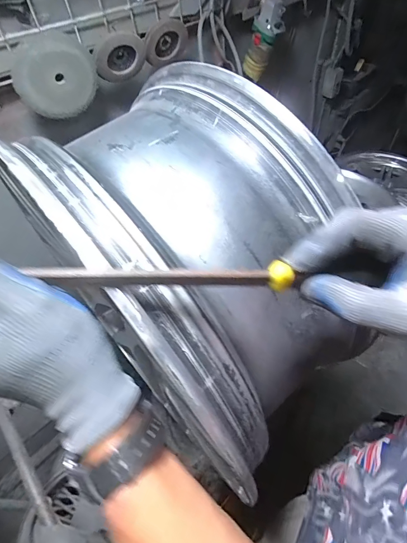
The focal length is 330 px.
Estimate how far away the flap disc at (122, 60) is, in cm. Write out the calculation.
Endpoints: (93, 55), (146, 55)
Actual span: about 9.4 cm
Apparent span = 146 - 93 = 53 px
Distance from the camera = focal length * actual span / apparent span = 330 * 9.4 / 53 = 58.5 cm
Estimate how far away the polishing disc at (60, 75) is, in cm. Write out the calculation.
Endpoints: (55, 31), (55, 119)
Actual span: about 14.3 cm
Apparent span = 119 - 31 = 88 px
Distance from the camera = focal length * actual span / apparent span = 330 * 14.3 / 88 = 53.6 cm
